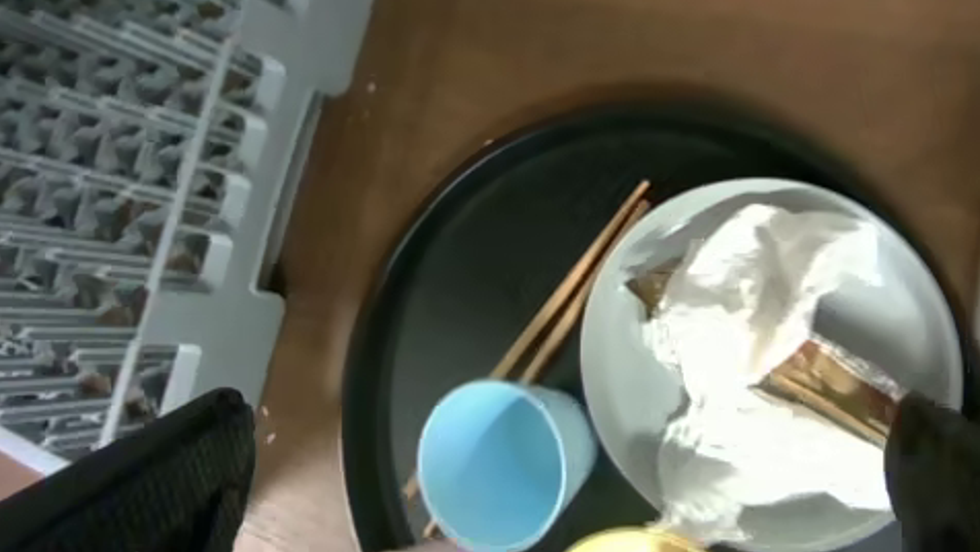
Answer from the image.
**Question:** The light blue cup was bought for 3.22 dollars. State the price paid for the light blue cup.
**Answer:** The light blue cup cost 3.22 dollars.

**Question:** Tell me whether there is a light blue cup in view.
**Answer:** Yes, there is.

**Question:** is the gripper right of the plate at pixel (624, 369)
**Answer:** No

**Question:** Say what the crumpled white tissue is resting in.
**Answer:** The crumpled white tissue is in the pale round dish.

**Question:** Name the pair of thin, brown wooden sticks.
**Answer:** Chopsticks

